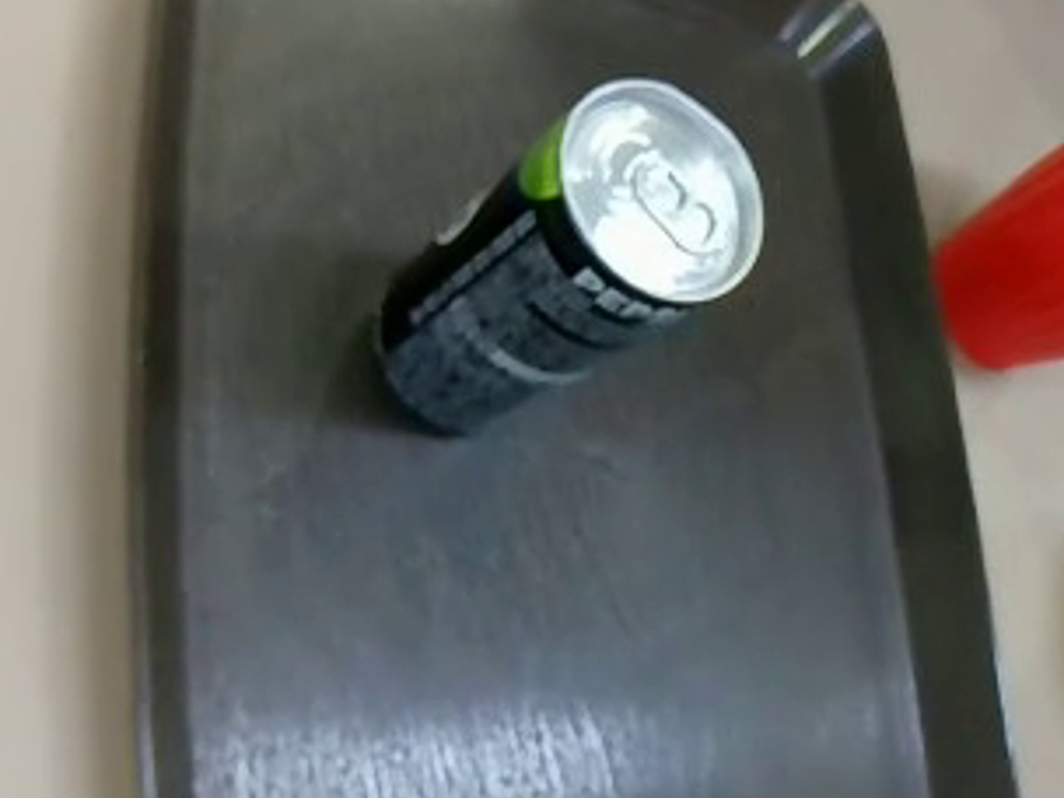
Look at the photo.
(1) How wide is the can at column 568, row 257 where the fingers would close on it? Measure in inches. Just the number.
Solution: 1.9
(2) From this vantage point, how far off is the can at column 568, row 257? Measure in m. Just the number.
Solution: 0.265
